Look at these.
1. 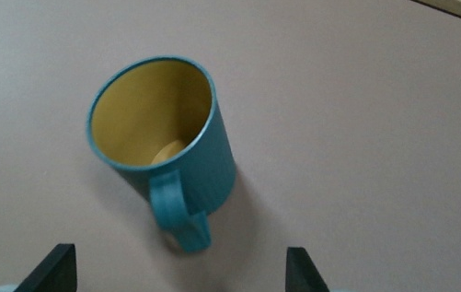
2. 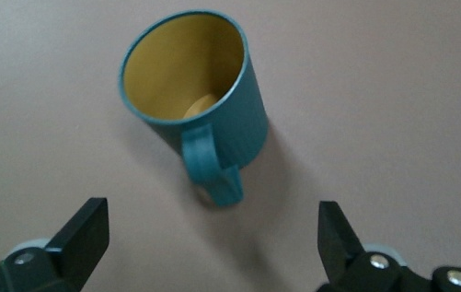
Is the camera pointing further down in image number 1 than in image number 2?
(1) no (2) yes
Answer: 1
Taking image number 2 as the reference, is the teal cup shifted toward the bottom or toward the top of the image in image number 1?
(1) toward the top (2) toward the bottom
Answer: 2
